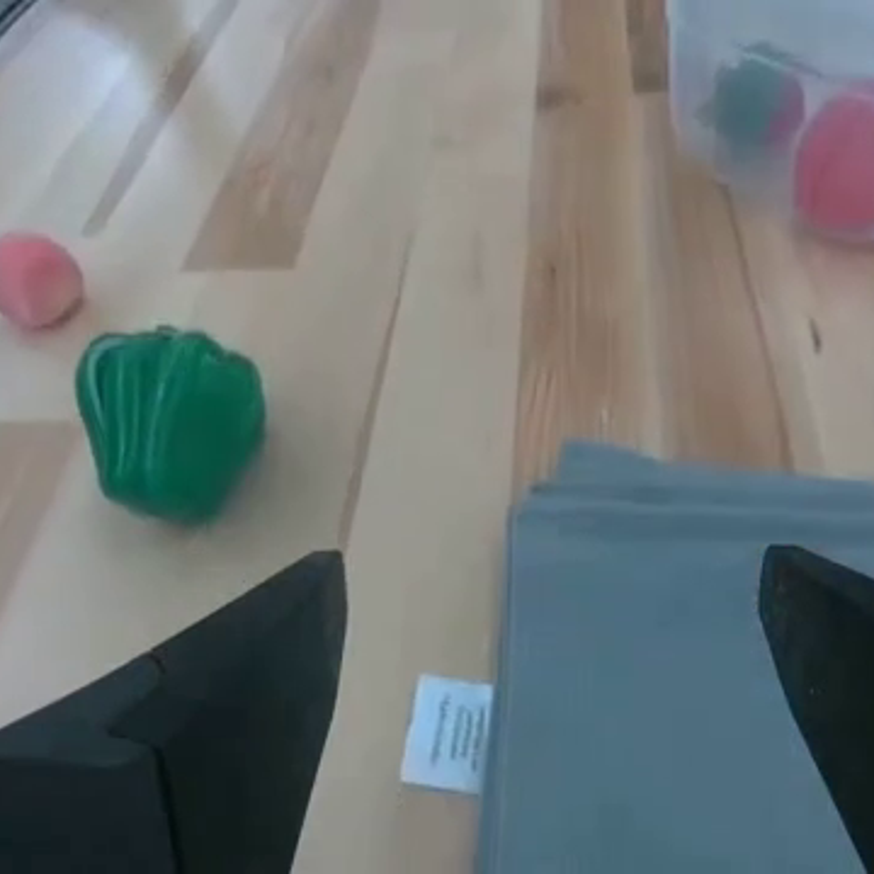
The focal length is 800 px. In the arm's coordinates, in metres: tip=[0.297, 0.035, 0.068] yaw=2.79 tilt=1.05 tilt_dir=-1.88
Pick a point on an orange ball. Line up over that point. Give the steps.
Orange ball: at (32, 277)
Going straight down, the gripper lands at: (555, 748)
Offset right in the image ≈ -0.174 m
Offset up in the image ≈ 0.164 m
Image right, in the arm's axes = (cos(yaw), sin(yaw)) = (cos(2.79), sin(2.79)) = (-0.939, 0.344)
Image up, in the arm's axes = (-sin(yaw), cos(yaw)) = (-0.344, -0.939)
Move = offset right * image right + offset up * image up = -0.174 * (-0.939, 0.344) + 0.164 * (-0.344, -0.939) = (0.107, -0.214) m
Target = tip + move = (0.297, 0.035) + (0.107, -0.214) = (0.404, -0.179) m
Distance to move = sqrt(0.107^2 + (-0.214)^2) = 0.239 m
Lined up to begin with (within 0.02 m)? 0.239 >= 0.02, so no
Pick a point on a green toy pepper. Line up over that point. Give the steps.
Green toy pepper: at (168, 389)
Going straight down, the gripper lands at: (555, 748)
Offset right in the image ≈ -0.098 m
Offset up in the image ≈ 0.089 m
Image right, in the arm's axes = (cos(yaw), sin(yaw)) = (cos(2.79), sin(2.79)) = (-0.939, 0.344)
Image up, in the arm's axes = (-sin(yaw), cos(yaw)) = (-0.344, -0.939)
Move = offset right * image right + offset up * image up = -0.098 * (-0.939, 0.344) + 0.089 * (-0.344, -0.939) = (0.061, -0.117) m
Target = tip + move = (0.297, 0.035) + (0.061, -0.117) = (0.358, -0.082) m
Distance to move = sqrt(0.061^2 + (-0.117)^2) = 0.132 m
Lined up to begin with (within 0.02 m)? 0.132 >= 0.02, so no
